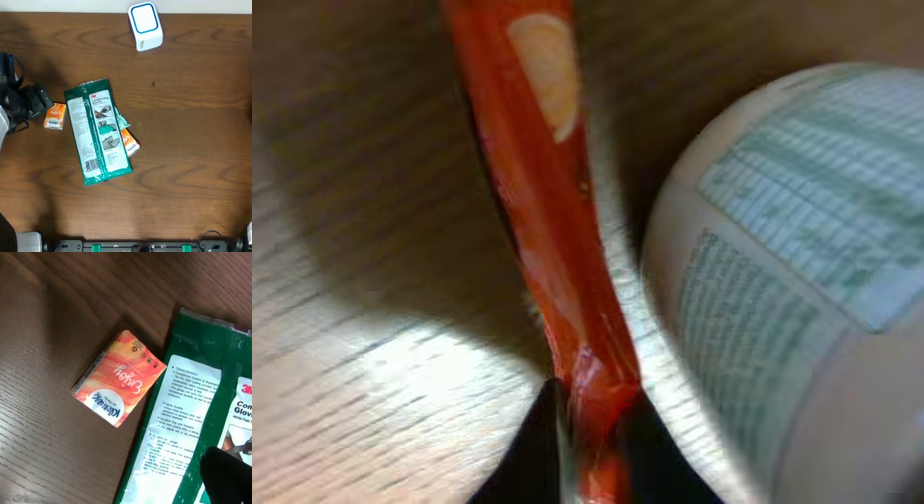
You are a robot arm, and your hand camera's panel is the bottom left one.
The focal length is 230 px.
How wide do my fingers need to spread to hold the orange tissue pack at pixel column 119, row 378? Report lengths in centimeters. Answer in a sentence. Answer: The real-world width of the orange tissue pack at pixel column 119, row 378 is close to 7.4 cm.
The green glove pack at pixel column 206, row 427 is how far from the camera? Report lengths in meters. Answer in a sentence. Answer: The green glove pack at pixel column 206, row 427 lies at roughly 0.221 m from the camera.
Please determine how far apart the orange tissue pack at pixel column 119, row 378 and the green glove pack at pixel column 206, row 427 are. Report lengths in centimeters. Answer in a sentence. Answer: The green glove pack at pixel column 206, row 427 lies at a distance from the orange tissue pack at pixel column 119, row 378 of about 10.1 cm.
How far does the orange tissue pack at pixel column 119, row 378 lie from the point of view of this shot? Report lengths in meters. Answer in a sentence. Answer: The orange tissue pack at pixel column 119, row 378 has a depth from the camera of 0.202 m.
